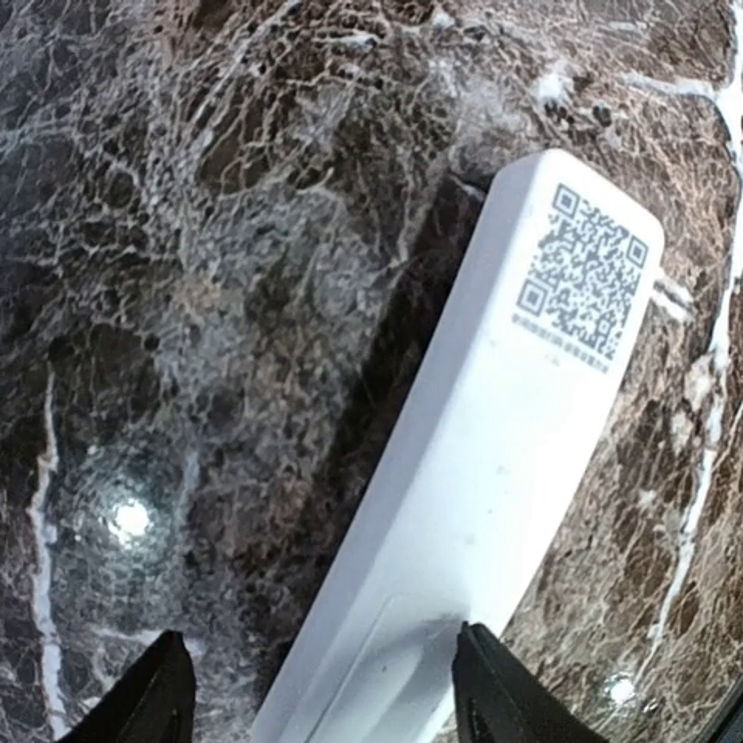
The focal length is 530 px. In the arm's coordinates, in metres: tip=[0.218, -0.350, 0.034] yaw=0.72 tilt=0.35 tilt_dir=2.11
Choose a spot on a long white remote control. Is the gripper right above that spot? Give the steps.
Long white remote control: pixel (477, 475)
Spot straight below the gripper: (324, 655)
Gap right in the picture ≈ 0.028 m
Gap up in the picture ≈ 0.035 m
Picture right, in the arm's axes = (cos(yaw), sin(yaw)) = (cos(0.72), sin(0.72)) = (0.752, 0.659)
Picture up, in the arm's axes = (-sin(yaw), cos(yaw)) = (-0.659, 0.752)
Move = gap right × picture right + gap up × picture up = 0.028 × (0.752, 0.659) + 0.035 × (-0.659, 0.752) = (-0.002, 0.045) m
Goal = tip + move = (0.218, -0.350) + (-0.002, 0.045) = (0.216, -0.305) m
Distance to move = √((-0.002)² + 0.045²) = 0.045 m
Lined up (within 0.02 m)? 0.045 ≥ 0.02, so no
